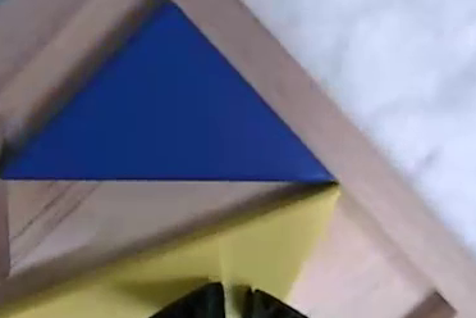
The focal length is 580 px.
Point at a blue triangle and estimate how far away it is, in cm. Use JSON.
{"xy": [166, 112], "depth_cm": 11.4}
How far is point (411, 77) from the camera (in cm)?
11.8
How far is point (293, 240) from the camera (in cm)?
12.5
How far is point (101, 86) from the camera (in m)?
0.11
